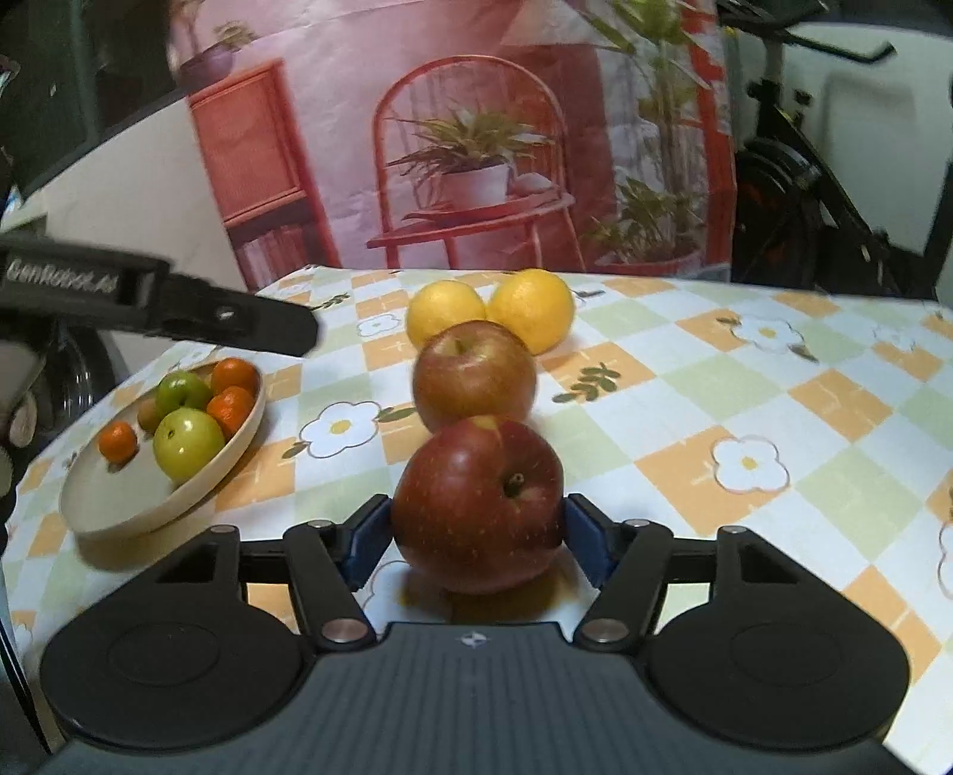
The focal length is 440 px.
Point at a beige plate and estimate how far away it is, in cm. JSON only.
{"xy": [134, 499], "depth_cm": 23.7}
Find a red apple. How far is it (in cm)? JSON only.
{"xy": [477, 499], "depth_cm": 11.4}
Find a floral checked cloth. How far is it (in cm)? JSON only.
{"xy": [693, 407], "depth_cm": 22.3}
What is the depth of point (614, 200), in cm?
94.2
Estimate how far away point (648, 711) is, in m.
0.039
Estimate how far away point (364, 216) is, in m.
0.829
